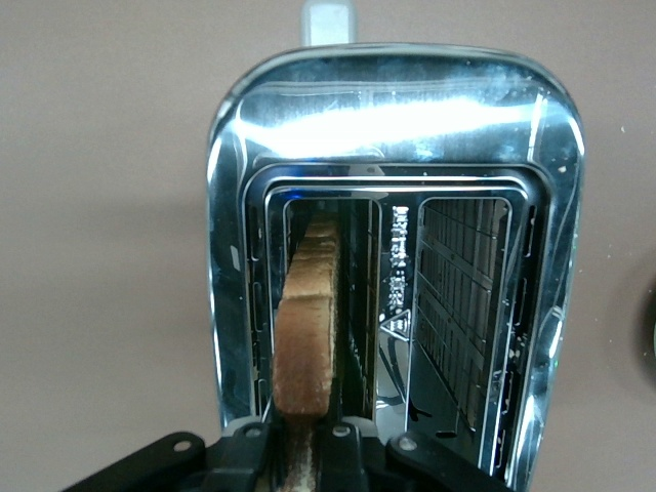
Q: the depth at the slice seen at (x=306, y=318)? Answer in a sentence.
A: Along the camera's viewing axis, the slice seen at (x=306, y=318) is 131 mm out.
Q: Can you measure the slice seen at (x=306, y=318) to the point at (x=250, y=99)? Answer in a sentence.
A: distance from the slice seen at (x=306, y=318) to the point at (x=250, y=99) is roughly 78 mm
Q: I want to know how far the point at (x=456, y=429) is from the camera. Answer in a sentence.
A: The distance from the camera to the point at (x=456, y=429) is 202 mm.
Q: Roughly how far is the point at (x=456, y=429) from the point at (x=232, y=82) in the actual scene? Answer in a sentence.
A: Measured point to point, the point at (x=456, y=429) and the point at (x=232, y=82) are 282 mm apart.
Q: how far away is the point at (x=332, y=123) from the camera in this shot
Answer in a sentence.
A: The range from the camera to the point at (x=332, y=123) is 141 mm.
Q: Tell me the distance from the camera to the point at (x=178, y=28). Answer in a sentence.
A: The z-distance from the camera to the point at (x=178, y=28) is 293 mm.
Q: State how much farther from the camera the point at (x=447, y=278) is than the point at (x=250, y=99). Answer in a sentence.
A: Seen from the camera, the point at (x=447, y=278) lies further off than the point at (x=250, y=99) by about 86 mm.
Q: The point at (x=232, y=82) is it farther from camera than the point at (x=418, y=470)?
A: yes
